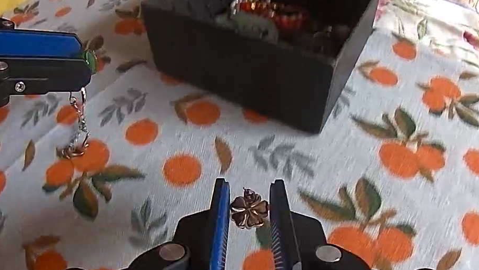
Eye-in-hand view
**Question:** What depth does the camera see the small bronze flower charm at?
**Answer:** 11.8 cm

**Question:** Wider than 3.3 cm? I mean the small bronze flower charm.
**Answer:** no

